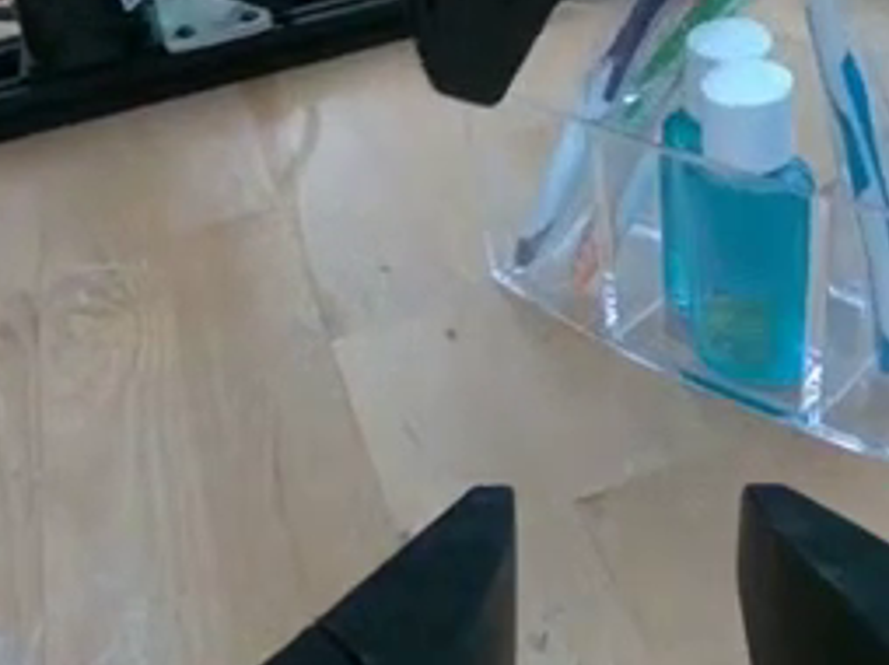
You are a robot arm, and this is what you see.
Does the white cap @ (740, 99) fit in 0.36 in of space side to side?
no

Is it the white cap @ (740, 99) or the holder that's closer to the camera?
the white cap

